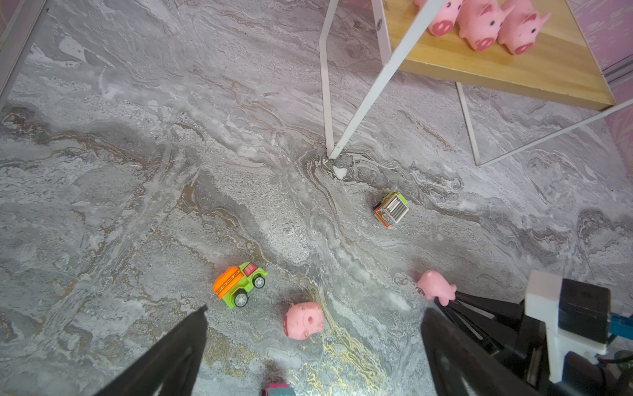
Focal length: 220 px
[request] Range to the surface at (105, 341) (m)? A rough figure will do. Leave out the unit.
[reply] 0.20
[request] Depth of the surface at (497, 347) from the viewer (m)? A rough figure will do. Leave out the unit.
[reply] 0.23
[request] Quick one: depth of the surface at (555, 84) (m)? A rough figure will do. Leave out the unit.
[reply] 0.23
[request] camera distance: the surface at (553, 203) less than the surface at (315, 98)?
[reply] Nope
[request] What's the distance from my viewpoint to the surface at (85, 383) (m)? A rough figure will do. Leave out the unit.
[reply] 0.19
[request] Compute the depth of the surface at (358, 279) in camera coordinates. (in m) A rough figure will do. Leave out the unit.
[reply] 0.28
[request] Measure the straight-line distance from the surface at (315, 98) to the surface at (105, 341). (in m) A rough figure will do. Leave out the unit.
[reply] 0.36
